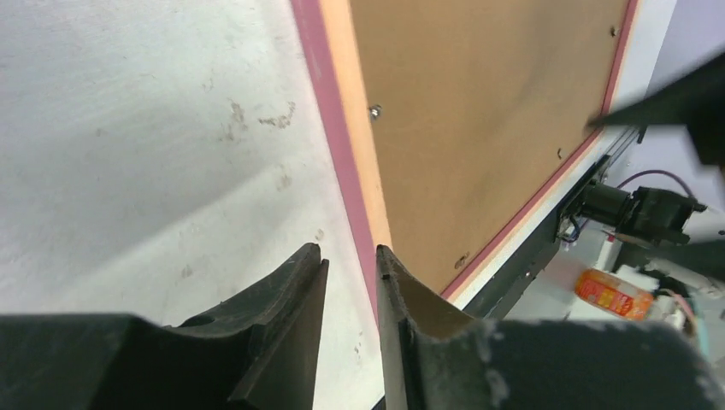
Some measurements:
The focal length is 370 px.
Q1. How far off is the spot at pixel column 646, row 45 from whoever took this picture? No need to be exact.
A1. 56 centimeters.

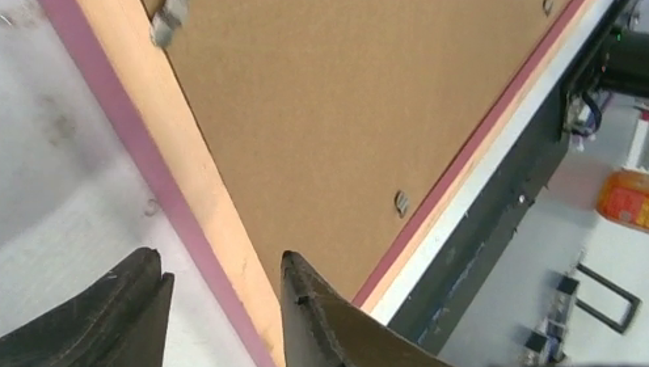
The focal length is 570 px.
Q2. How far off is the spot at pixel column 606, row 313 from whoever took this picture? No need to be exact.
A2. 237 centimeters.

